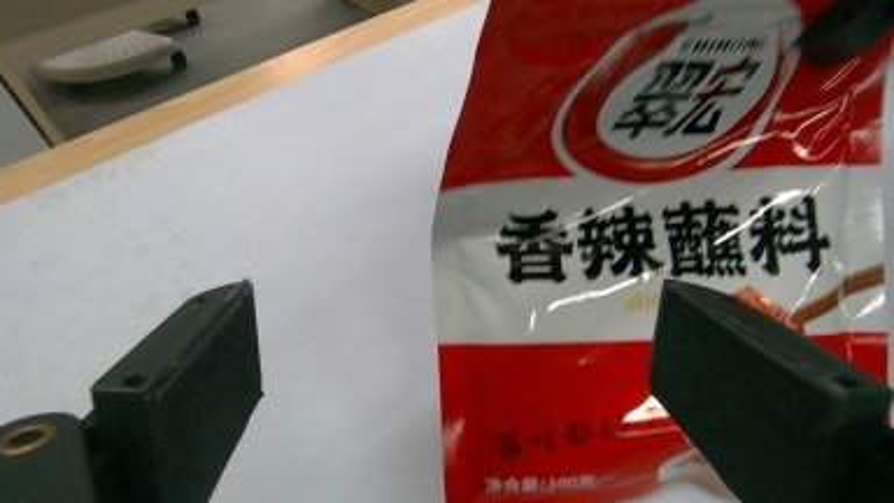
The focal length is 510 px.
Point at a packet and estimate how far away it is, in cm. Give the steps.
Position in the image: (667, 152)
Endpoints: (436, 268), (881, 268)
Span in the image = 881 - 436 = 445 px
Physical span: about 14.7 cm
Distance = focal length * physical span / span in the image = 510 * 14.7 / 445 = 16.8 cm
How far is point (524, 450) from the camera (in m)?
0.170
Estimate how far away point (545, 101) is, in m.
0.161
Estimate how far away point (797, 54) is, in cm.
16.0
